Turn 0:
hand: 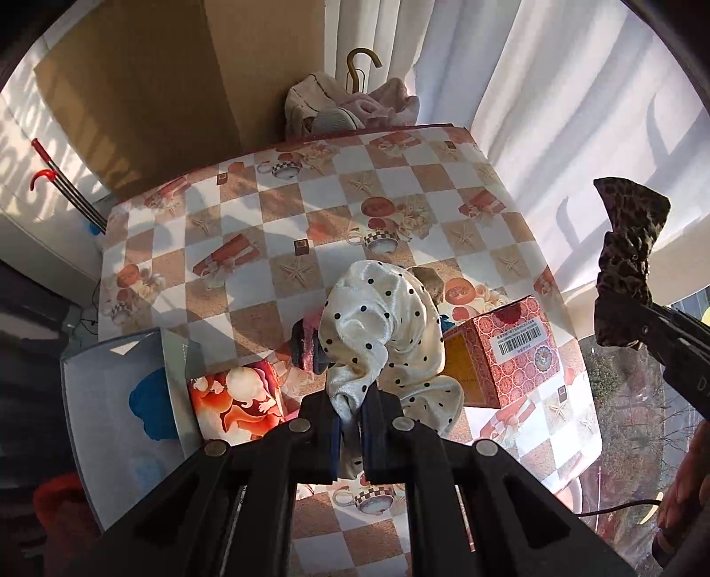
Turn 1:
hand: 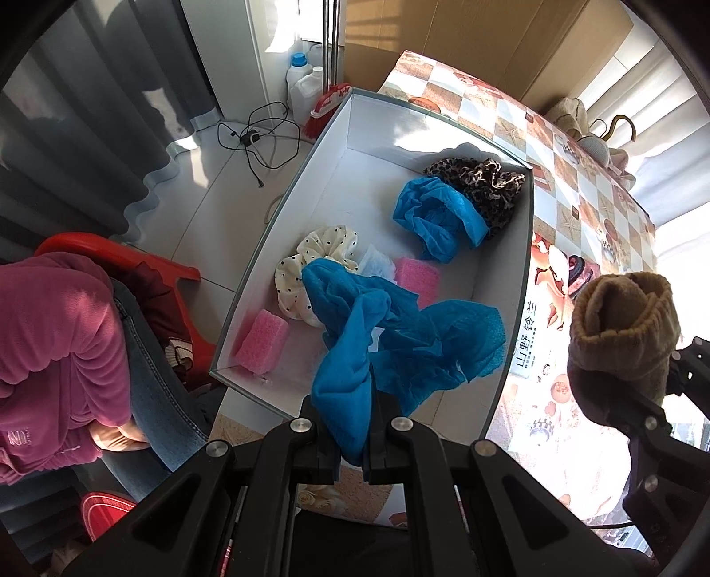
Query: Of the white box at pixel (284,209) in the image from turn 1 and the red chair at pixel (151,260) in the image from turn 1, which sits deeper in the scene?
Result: The red chair
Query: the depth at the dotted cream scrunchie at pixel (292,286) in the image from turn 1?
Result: 9.1 inches
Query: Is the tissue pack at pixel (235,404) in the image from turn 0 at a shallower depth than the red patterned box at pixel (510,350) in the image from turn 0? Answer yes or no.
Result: No
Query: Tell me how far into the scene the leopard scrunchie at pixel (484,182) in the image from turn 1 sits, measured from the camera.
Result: 9.0 inches
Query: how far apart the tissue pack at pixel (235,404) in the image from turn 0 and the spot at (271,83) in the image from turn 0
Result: 25.7 inches
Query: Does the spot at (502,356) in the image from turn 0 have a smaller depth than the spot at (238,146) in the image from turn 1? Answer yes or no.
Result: Yes
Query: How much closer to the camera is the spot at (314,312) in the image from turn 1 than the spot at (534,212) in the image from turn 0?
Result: 11.2 inches
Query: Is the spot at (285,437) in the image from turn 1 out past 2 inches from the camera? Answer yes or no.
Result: Yes
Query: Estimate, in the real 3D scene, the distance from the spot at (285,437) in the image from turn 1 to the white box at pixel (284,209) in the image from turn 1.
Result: 6.4 inches
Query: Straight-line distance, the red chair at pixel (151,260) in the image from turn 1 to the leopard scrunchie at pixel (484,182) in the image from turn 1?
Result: 25.8 inches
